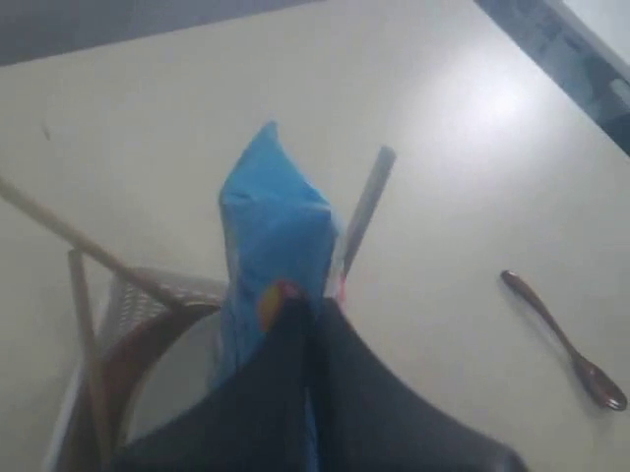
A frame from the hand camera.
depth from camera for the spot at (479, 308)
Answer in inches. ~20.1 inches.
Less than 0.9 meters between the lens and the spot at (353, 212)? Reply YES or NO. YES.
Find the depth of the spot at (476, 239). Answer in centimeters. ~56.9 centimeters.
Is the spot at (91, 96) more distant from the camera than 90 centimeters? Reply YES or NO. NO.
